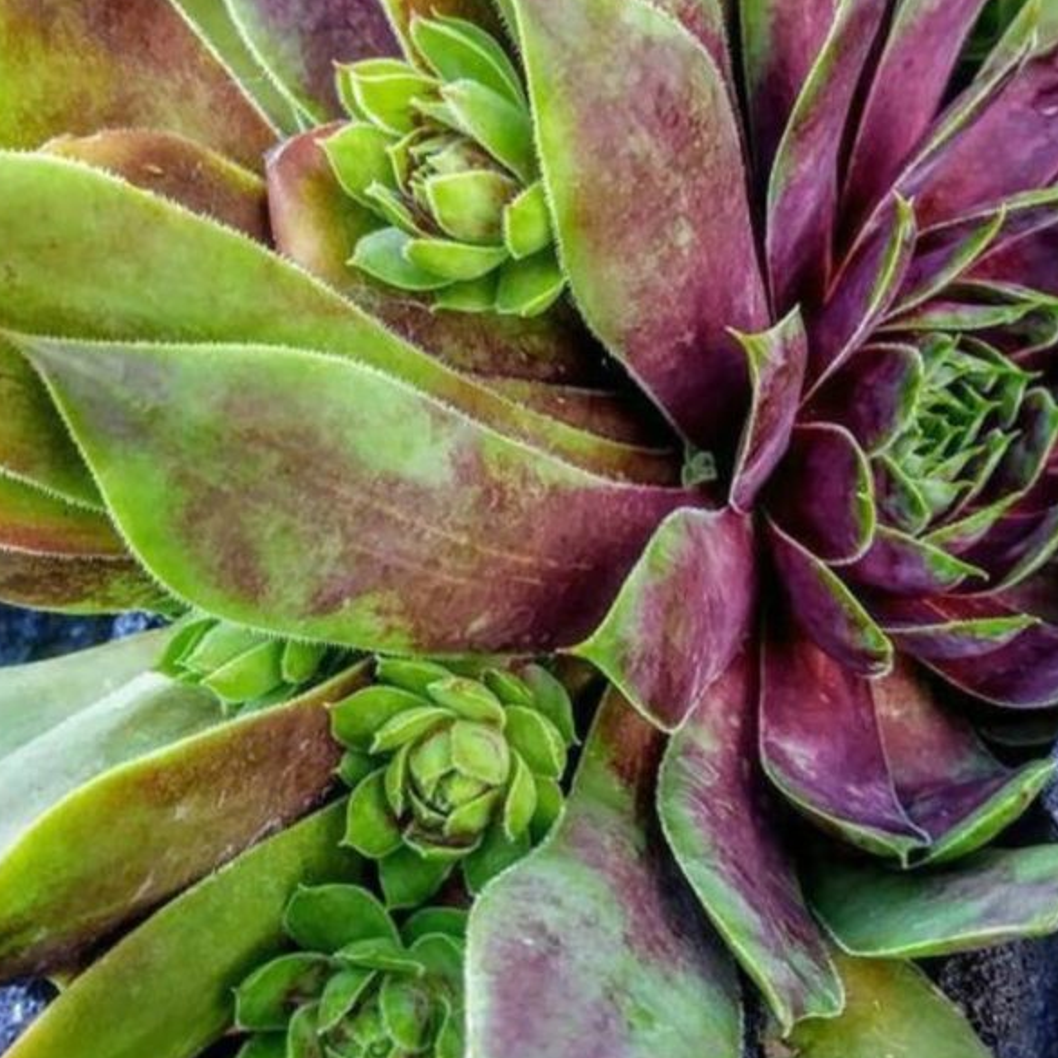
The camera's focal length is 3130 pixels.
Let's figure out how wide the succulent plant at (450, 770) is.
0.022m.
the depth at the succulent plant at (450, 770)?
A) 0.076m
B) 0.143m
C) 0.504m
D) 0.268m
D)
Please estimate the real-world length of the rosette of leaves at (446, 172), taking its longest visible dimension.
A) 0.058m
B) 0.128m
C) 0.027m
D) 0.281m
C)
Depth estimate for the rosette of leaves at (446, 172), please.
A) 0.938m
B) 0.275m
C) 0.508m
B)
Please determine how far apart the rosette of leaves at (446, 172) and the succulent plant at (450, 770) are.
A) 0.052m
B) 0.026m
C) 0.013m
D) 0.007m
A)
